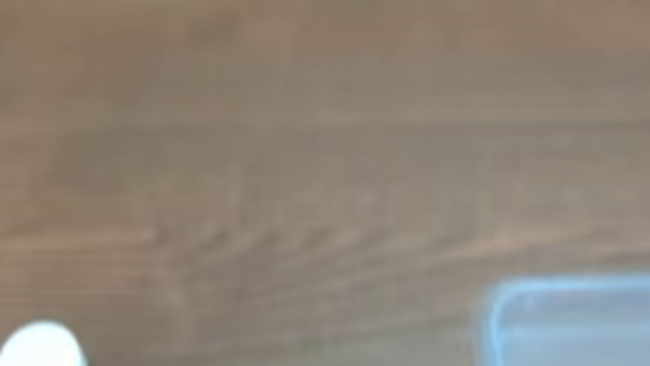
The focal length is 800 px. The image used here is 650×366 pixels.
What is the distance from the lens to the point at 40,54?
57.0 centimetres

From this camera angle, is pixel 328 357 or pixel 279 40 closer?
pixel 328 357

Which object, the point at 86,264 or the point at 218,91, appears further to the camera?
the point at 218,91

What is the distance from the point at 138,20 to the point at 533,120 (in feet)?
0.988

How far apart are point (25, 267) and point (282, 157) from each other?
0.548ft

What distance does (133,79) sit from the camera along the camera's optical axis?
0.554m

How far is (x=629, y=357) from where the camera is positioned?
1.252 feet

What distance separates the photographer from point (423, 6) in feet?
2.016

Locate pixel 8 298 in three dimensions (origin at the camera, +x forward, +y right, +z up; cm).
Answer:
(43.6, -17.4, -6.4)

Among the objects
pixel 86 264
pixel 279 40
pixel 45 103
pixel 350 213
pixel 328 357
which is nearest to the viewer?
pixel 328 357

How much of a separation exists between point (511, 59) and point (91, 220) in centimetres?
31.4

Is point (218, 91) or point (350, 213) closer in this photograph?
point (350, 213)

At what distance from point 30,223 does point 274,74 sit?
19.5cm

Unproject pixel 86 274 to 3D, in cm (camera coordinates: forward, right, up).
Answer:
(44.8, -13.5, -5.1)

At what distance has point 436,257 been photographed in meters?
0.461

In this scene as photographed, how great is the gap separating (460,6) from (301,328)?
1.011 feet

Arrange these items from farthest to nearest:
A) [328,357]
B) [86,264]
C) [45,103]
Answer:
[45,103], [86,264], [328,357]

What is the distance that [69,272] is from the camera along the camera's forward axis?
1.473 ft

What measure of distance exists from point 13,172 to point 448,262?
274 mm

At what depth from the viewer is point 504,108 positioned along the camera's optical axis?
0.542 meters

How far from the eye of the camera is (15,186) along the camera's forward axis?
0.488 m

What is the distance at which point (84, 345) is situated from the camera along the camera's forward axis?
0.420 m

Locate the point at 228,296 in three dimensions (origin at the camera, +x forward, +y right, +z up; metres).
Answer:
(0.441, -0.053, -0.062)
